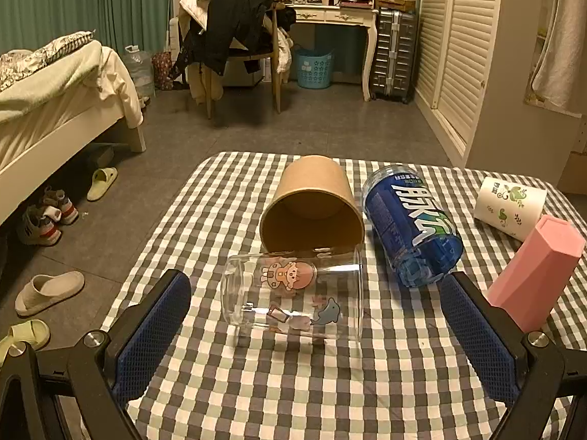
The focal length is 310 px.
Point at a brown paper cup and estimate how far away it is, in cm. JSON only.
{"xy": [311, 203], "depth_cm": 30.6}
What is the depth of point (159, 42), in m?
2.741
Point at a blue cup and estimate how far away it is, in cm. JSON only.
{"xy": [410, 226], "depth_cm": 24.7}
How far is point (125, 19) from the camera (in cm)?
259.2
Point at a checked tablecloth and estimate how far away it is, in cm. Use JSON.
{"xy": [327, 397], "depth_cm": 17.9}
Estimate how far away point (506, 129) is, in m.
1.206
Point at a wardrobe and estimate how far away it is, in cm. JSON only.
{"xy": [469, 15], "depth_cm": 136.0}
